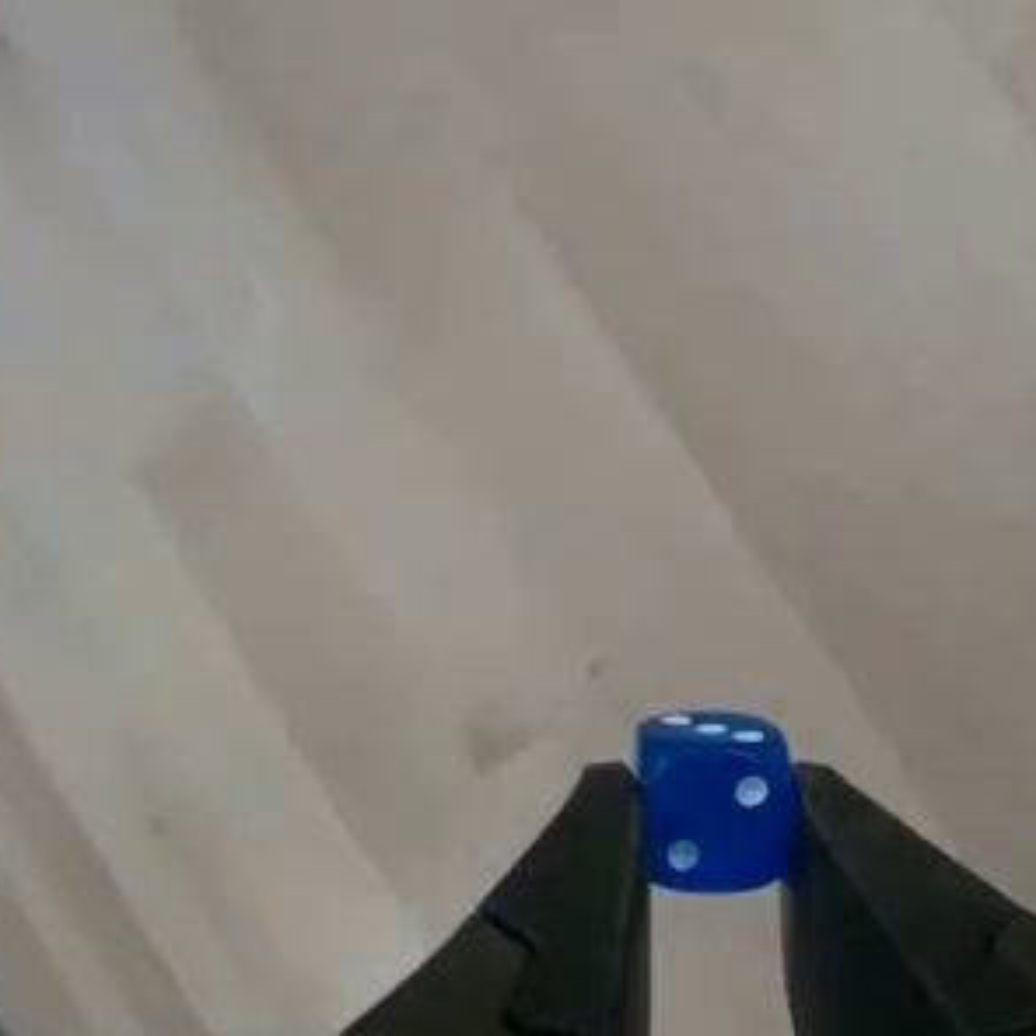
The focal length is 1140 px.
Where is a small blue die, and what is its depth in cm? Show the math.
Pixel: (715, 775)
Edge pixels: (645, 801), (796, 801)
Apparent size = 796 - 645 = 151 px
Real size ≈ 1.3 cm
Distance from the camera = focal length × real size / apparent size = 1140 × 1.3 / 151 = 9.8 cm
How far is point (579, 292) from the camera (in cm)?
25.8
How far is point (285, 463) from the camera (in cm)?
30.2
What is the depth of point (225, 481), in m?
0.31
